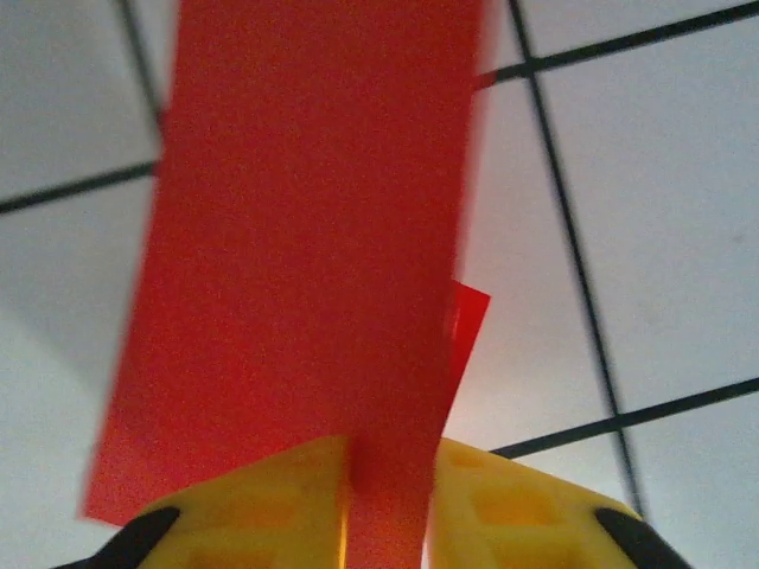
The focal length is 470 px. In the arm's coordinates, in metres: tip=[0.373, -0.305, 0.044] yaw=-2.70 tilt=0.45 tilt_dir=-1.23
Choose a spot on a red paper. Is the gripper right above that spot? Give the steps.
Red paper: at (293, 301)
Going straight down, the gripper lands at: (376, 410)
Offset right in the picture ~ -0.023 m
Offset up in the picture ~ 0.029 m
Picture right, in the arm's axes = (cos(yaw), sin(yaw)) = (cos(-2.70), sin(-2.70)) = (-0.904, -0.427)
Picture up, in the arm's axes = (-sin(yaw), cos(yaw)) = (0.427, -0.904)
Move = offset right * picture right + offset up * picture up = -0.023 * (-0.904, -0.427) + 0.029 * (0.427, -0.904) = (0.033, -0.016) m
Target = tip + move = (0.373, -0.305) + (0.033, -0.016) = (0.406, -0.321) m
Distance to move = sqrt(0.033**2 + (-0.016)**2) = 0.037 m
Lined up (within 0.02 m)? 0.037 >= 0.02, so no
